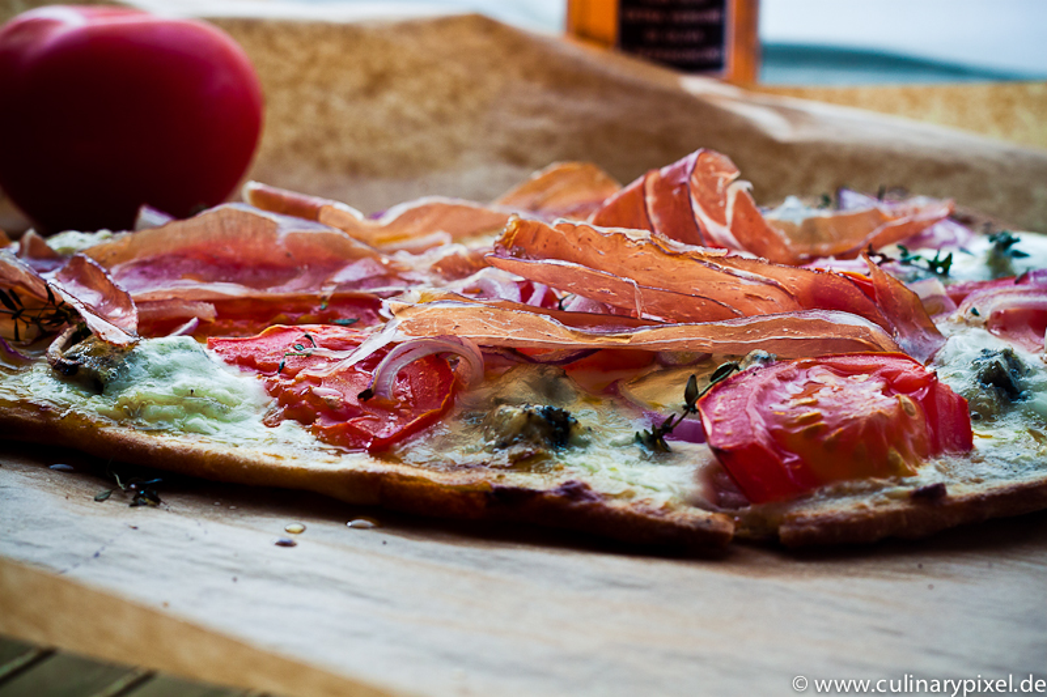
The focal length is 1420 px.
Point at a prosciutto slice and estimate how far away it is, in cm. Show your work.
Pixel: (649, 335)
Opposite edges: (394, 315), (897, 347)
Apparent span = sqrt((897 - 394)**2 + (347 - 315)**2) = 504 px
Actual span ~ 10.9 cm
Distance from the camera = focal length * actual span / apparent span = 1420 * 10.9 / 504 = 30.7 cm
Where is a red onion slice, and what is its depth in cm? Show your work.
Pixel: (422, 351)
Opposite edges: (374, 372), (482, 353)
Apparent span = sqrt((482 - 374)**2 + (372 - 353)**2) = 110 px
Actual span ~ 2.4 cm
Distance from the camera = focal length * actual span / apparent span = 1420 * 2.4 / 110 = 31.0 cm
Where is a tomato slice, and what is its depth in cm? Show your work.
Pixel: (831, 421)
Opposite edges: (708, 434), (965, 408)
Apparent span = sqrt((965 - 708)**2 + (434 - 408)**2) = 258 px
Actual span ~ 5.1 cm
Distance from the camera = focal length * actual span / apparent span = 1420 * 5.1 / 258 = 28.1 cm
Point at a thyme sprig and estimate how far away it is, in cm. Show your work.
Pixel: (689, 408)
Opposite edges: (645, 447), (733, 361)
Apparent span = sqrt((733 - 645)**2 + (447 - 361)**2) = 123 px
Actual span ~ 2.5 cm
Distance from the camera = focal length * actual span / apparent span = 1420 * 2.5 / 123 = 28.9 cm
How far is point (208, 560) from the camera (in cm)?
26.5
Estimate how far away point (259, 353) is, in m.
0.332
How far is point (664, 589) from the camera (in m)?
0.259
